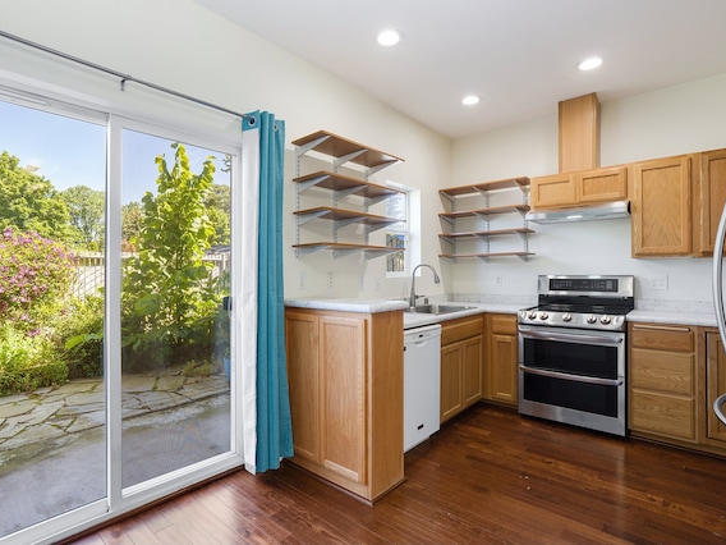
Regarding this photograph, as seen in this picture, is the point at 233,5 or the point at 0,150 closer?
the point at 0,150

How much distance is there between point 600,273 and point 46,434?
4.26 m

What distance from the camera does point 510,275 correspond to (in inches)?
169

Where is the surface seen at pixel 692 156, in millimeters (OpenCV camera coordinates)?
(2498, -881, 3114)

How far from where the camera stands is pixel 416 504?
7.12ft

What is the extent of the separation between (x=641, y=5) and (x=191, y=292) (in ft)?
10.4

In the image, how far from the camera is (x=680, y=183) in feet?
10.3

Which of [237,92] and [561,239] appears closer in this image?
[237,92]

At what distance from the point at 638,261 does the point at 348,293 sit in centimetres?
258

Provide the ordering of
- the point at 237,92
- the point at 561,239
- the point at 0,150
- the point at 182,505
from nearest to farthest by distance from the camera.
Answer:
the point at 0,150, the point at 182,505, the point at 237,92, the point at 561,239

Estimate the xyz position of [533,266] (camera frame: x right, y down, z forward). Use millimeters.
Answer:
(1747, -60, 4145)

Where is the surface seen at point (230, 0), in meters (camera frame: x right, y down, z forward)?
(-0.76, -1.56, 2.24)

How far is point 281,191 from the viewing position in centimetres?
248

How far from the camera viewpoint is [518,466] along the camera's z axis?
2623mm

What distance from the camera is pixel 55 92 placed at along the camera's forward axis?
5.78 ft

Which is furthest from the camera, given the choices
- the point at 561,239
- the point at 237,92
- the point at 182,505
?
the point at 561,239

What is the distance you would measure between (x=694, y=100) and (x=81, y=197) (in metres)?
4.52

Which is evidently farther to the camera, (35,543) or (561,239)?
(561,239)

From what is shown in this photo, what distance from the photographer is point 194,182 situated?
2387 mm

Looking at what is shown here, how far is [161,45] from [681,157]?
3.71 meters

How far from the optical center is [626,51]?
2.90 m

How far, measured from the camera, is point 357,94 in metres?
3.37

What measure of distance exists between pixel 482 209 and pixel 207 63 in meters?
2.95
